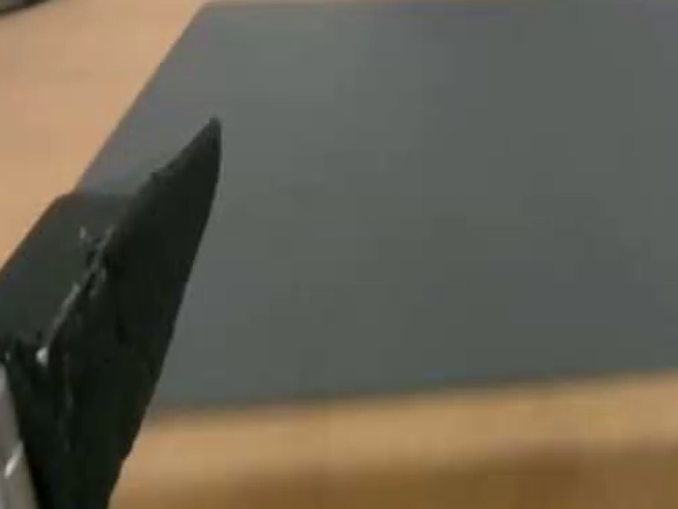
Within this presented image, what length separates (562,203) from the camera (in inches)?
10.34

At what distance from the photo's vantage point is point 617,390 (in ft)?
0.611

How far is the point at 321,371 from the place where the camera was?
0.198m

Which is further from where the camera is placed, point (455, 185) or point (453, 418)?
point (455, 185)

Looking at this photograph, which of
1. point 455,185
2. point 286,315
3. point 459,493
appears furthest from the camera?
point 455,185

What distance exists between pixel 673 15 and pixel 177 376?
1.471 ft

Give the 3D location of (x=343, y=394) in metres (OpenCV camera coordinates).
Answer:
(0.002, 0.029, 0.192)

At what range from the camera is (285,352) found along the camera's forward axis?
20.5 centimetres

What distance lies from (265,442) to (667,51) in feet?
1.181

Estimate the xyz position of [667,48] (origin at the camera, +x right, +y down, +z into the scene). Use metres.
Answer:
(0.222, -0.103, 0.416)

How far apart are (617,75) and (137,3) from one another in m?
0.378

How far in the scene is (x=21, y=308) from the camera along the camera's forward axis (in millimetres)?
87

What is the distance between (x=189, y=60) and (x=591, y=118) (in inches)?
9.55

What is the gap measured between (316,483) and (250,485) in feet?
0.057

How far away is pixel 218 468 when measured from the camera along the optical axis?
0.187 metres

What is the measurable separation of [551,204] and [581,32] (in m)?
0.233

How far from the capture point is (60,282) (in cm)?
8.9

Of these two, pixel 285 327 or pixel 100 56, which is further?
pixel 100 56

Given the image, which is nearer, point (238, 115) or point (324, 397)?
point (324, 397)

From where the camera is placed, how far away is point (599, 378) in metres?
0.190

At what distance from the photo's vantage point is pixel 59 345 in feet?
0.272

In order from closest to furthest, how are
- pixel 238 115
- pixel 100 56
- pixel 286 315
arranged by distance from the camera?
pixel 286 315 < pixel 238 115 < pixel 100 56

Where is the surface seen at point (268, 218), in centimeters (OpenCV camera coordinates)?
(-2.6, -1.1, 26.4)
